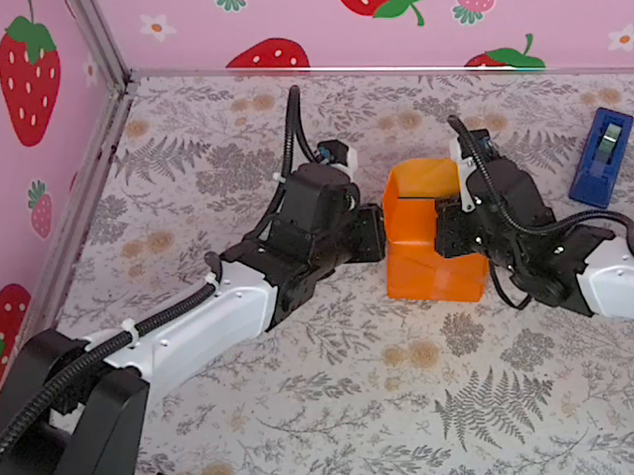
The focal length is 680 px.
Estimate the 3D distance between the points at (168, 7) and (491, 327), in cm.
74.7
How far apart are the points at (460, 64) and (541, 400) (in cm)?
62.1
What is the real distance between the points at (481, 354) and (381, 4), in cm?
59.7
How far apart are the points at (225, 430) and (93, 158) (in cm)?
56.8
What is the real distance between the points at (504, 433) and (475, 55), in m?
0.657
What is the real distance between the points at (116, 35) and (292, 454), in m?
0.776
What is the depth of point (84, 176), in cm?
115.2
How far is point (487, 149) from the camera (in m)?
0.775
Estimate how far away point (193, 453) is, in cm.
83.2
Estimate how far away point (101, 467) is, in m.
0.432
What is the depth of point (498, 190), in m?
0.672
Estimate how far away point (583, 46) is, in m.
1.242
